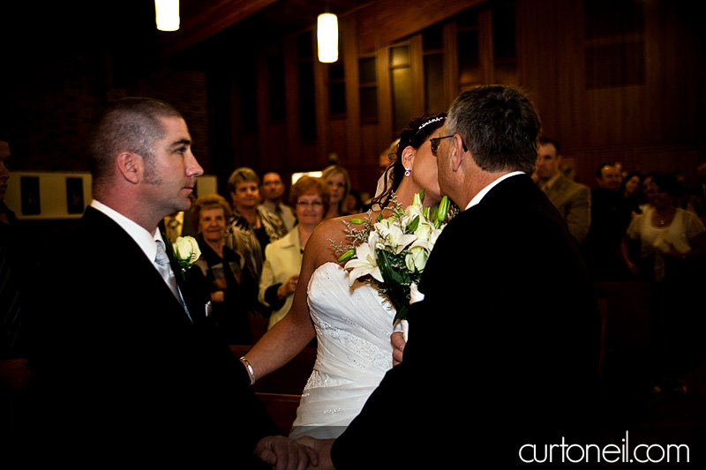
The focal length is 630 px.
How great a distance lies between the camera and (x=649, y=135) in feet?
38.9

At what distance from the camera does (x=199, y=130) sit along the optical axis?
1331 centimetres

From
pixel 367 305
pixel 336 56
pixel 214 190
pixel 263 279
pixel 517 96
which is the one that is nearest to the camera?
pixel 517 96

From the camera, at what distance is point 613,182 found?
7570mm

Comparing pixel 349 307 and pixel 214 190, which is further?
pixel 214 190

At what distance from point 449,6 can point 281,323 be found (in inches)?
441

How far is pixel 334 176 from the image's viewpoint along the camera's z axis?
5.55 meters

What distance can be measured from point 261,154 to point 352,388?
12.1m

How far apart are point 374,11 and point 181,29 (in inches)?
177

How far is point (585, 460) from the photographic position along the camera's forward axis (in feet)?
4.76

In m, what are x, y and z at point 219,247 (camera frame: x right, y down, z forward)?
(-1.00, 0.09, 4.71)

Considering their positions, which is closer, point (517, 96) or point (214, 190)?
point (517, 96)

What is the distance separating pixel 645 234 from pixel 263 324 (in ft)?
14.2

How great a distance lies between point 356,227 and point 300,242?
2244 mm

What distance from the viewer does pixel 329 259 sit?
2.59 metres

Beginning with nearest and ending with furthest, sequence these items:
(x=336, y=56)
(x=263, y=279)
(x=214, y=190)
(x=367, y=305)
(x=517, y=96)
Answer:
(x=517, y=96) < (x=367, y=305) < (x=263, y=279) < (x=336, y=56) < (x=214, y=190)

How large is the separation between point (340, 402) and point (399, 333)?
2.01ft

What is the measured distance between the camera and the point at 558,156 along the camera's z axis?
5.49 m

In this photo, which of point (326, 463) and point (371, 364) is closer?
point (326, 463)

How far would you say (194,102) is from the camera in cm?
1317

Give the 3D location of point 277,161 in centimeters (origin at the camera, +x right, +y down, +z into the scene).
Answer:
(-168, -163, 1399)

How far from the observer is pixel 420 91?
12.9 metres

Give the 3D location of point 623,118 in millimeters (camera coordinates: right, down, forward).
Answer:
(5187, -2234, 12031)
